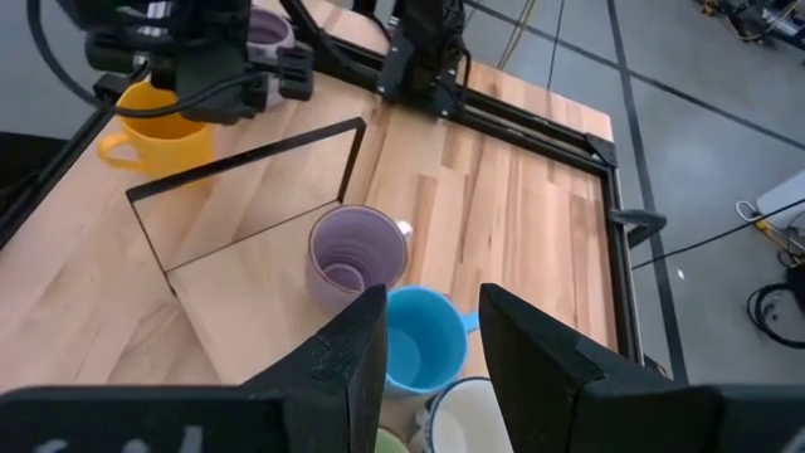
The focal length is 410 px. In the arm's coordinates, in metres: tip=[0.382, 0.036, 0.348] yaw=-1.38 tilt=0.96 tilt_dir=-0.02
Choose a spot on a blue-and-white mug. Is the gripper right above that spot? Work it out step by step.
Blue-and-white mug: at (473, 425)
Going straight down, the gripper lands at: (306, 435)
Offset right in the image ~ 0.132 m
Offset up in the image ~ 0.002 m
Image right, in the arm's axes = (cos(yaw), sin(yaw)) = (cos(-1.38), sin(-1.38)) = (0.190, -0.982)
Image up, in the arm's axes = (-sin(yaw), cos(yaw)) = (0.982, 0.190)
Move = offset right * image right + offset up * image up = 0.132 * (0.190, -0.982) + 0.002 * (0.982, 0.190) = (0.027, -0.129) m
Goal = tip + move = (0.382, 0.036) + (0.027, -0.129) = (0.409, -0.093) m
Length of the move = sqrt(0.027**2 + (-0.129)**2) = 0.132 m
Lined up (within 0.02 m)? 0.132 >= 0.02, so no
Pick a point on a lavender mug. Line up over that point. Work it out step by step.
Lavender mug: at (359, 239)
Going straight down, the gripper lands at: (306, 435)
Offset right in the image ~ 0.019 m
Offset up in the image ~ 0.160 m
Image right, in the arm's axes = (cos(yaw), sin(yaw)) = (cos(-1.38), sin(-1.38)) = (0.190, -0.982)
Image up, in the arm's axes = (-sin(yaw), cos(yaw)) = (0.982, 0.190)
Move = offset right * image right + offset up * image up = 0.019 * (0.190, -0.982) + 0.160 * (0.982, 0.190) = (0.161, 0.012) m
Goal = tip + move = (0.382, 0.036) + (0.161, 0.012) = (0.543, 0.048) m
Length of the move = sqrt(0.161**2 + 0.012**2) = 0.161 m
Lined up before moving (within 0.02 m)? 0.161 >= 0.02, so no
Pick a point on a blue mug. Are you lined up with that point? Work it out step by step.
Blue mug: at (429, 327)
Going straight down, the gripper lands at: (306, 435)
Offset right in the image ~ 0.094 m
Offset up in the image ~ 0.085 m
Image right, in the arm's axes = (cos(yaw), sin(yaw)) = (cos(-1.38), sin(-1.38)) = (0.190, -0.982)
Image up, in the arm's axes = (-sin(yaw), cos(yaw)) = (0.982, 0.190)
Move = offset right * image right + offset up * image up = 0.094 * (0.190, -0.982) + 0.085 * (0.982, 0.190) = (0.101, -0.076) m
Goal = tip + move = (0.382, 0.036) + (0.101, -0.076) = (0.483, -0.040) m
Length of the move = sqrt(0.101**2 + (-0.076)**2) = 0.126 m
Lined up (within 0.02 m)? 0.126 >= 0.02, so no
